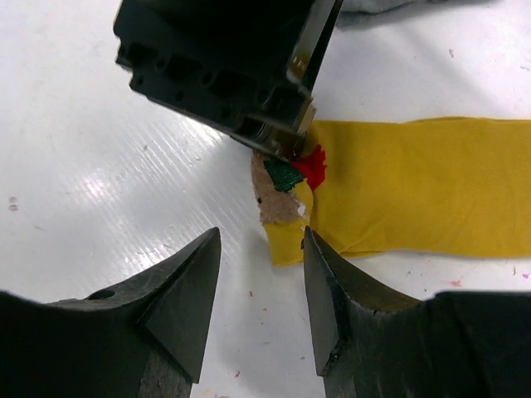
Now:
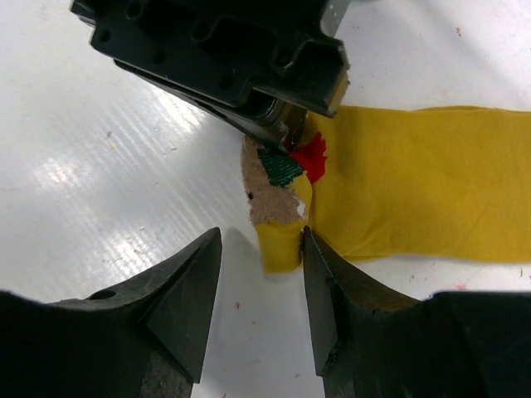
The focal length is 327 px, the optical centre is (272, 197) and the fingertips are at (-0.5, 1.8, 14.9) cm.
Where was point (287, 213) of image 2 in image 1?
[289, 214]
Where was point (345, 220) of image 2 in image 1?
[344, 219]
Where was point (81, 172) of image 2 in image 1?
[122, 179]
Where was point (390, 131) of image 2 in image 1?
[382, 141]
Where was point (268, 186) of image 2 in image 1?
[274, 192]
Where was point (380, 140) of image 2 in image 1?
[373, 149]
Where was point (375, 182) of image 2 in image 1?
[370, 186]
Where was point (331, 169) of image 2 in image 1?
[331, 176]
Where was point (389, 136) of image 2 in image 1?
[381, 146]
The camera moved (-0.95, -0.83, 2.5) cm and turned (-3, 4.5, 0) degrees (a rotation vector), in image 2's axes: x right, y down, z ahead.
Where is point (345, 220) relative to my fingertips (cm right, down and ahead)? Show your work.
Match in image 1: (344, 219)
Lens distortion: small
With the camera's turn undone = (344, 219) rotated by (3, -4.5, 0) degrees = (317, 202)
Parallax in x = 317 − 345 = -28 px
Pixels from centre = 317 − 272 = 45 px
Depth = (focal length × move right − pixels from centre × move ahead) / parallax = (327 × (-0.95) − 45 × 2.5) / (-28) = (-310.65 − 112.5) / (-28) = -423.15 / (-28) = 15.1 cm
Right of the camera = (x − centre x) × depth / focal length = (345 − 272) × 15.1 / 327 = 3.4 cm
Down from the camera = (y − centre y) × depth / focal length = (220 − 197) × 15.1 / 327 = 1.1 cm
Offset = (right, down, depth) − fingertips = (3.4, 1.1, 15.1) − (-0.5, 1.8, 14.9) = (3.9, -0.7, 0.2) cm
Between the fingers? maybe
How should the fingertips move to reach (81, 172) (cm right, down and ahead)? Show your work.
Match in image 1: (122, 179)
Lens distortion: small
With the camera's turn undone = (122, 179) rotated by (3, -4.5, 0) degrees = (89, 161)
Parallax in y = 161 − 172 = -11 px
Pixels from centre = 161 − 197 = -36 px
Depth = (focal length × move down − pixels from centre × move ahead) / parallax = (327 × (-0.83) − (-36) × 2.5) / (-11) = (-271.41 − (-90)) / (-11) = -181.41 / (-11) = 16.5 cm
Right of the camera = (x − centre x) × depth / focal length = (81 − 272) × 16.5 / 327 = -9.6 cm
Down from the camera = (y − centre y) × depth / focal length = (172 − 197) × 16.5 / 327 = -1.3 cm
Offset = (right, down, depth) − fingertips = (-9.6, -1.3, 16.5) − (-0.5, 1.8, 14.9) = (-9.1, -3.1, 1.6) cm
Between the fingers? no
